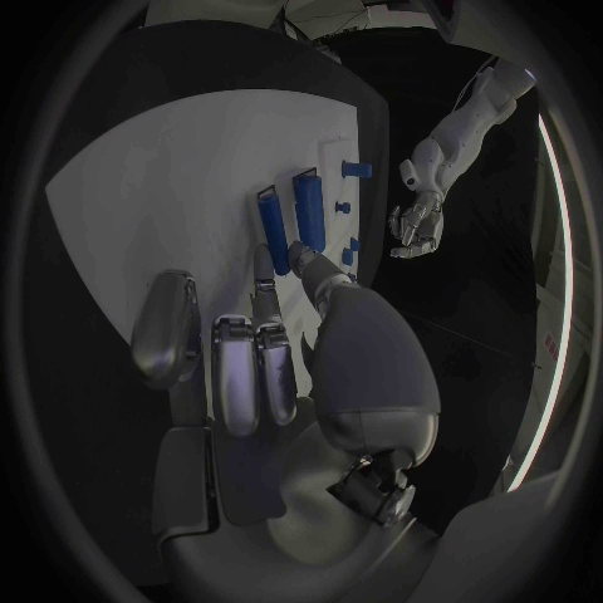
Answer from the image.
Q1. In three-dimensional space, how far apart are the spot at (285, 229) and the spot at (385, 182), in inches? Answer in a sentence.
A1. The direct distance between the spot at (285, 229) and the spot at (385, 182) works out to 25 inches.

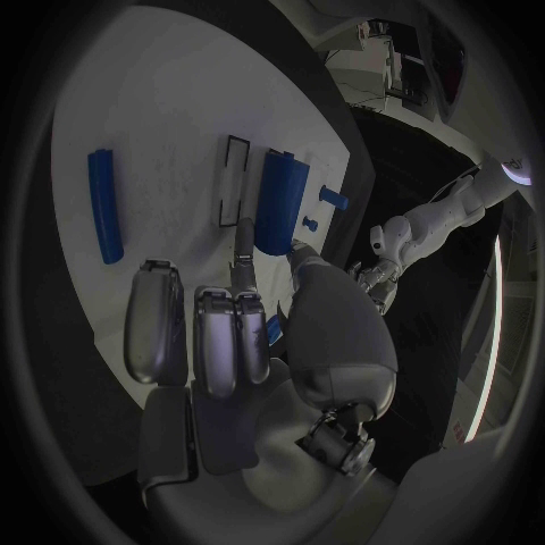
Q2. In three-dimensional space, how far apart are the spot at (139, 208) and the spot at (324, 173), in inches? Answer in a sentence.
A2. The direct distance between the spot at (139, 208) and the spot at (324, 173) works out to 9 inches.

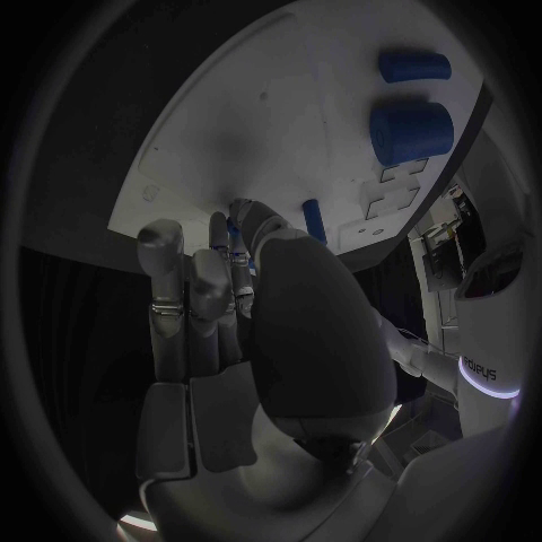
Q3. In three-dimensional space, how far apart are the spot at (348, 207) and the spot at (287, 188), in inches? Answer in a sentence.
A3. The direct distance between the spot at (348, 207) and the spot at (287, 188) works out to 4 inches.

